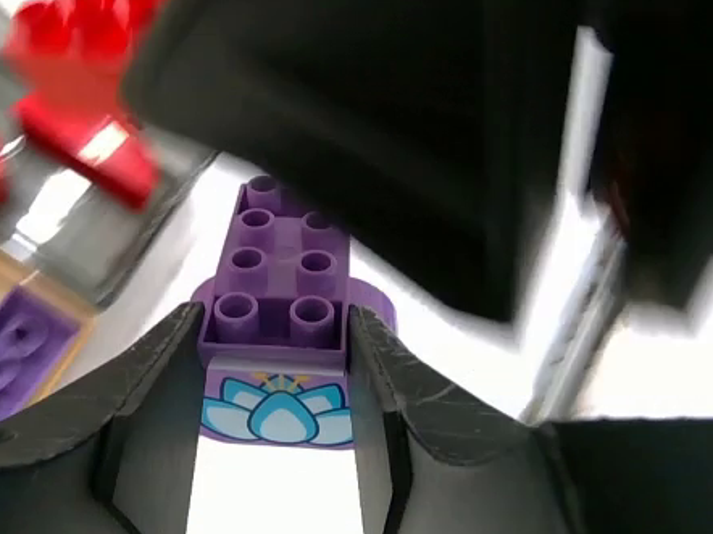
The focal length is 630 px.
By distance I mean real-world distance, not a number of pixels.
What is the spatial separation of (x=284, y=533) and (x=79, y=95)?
0.227 metres

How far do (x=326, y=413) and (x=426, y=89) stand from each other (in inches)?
4.13

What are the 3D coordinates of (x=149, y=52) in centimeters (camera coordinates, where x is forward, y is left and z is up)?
(9.4, 3.2, 3.3)

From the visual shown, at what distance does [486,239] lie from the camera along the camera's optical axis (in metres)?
0.074

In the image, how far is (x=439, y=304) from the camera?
0.085 metres

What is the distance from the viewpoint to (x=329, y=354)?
13.5 centimetres

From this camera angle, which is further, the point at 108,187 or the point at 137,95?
the point at 108,187

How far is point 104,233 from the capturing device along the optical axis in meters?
0.272

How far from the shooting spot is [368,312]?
136 millimetres

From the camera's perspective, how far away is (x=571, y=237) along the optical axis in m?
0.362

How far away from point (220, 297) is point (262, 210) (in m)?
0.028

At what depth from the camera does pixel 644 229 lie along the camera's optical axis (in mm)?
69

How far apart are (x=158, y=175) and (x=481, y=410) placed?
20.8cm

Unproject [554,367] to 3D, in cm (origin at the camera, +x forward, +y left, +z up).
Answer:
(34.7, -10.4, -5.3)

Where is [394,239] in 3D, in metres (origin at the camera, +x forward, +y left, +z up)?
(0.087, -0.005, 0.004)

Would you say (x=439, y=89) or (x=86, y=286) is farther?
(x=86, y=286)

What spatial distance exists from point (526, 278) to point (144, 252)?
222 mm

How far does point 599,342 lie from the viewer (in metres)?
0.359

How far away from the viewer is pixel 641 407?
1.188ft

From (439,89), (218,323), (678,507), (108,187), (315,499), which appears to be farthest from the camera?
(315,499)

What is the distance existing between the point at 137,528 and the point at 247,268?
66 mm

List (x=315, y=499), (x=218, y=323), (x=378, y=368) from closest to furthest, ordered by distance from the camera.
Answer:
(x=378, y=368)
(x=218, y=323)
(x=315, y=499)

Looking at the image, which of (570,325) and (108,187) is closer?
(108,187)
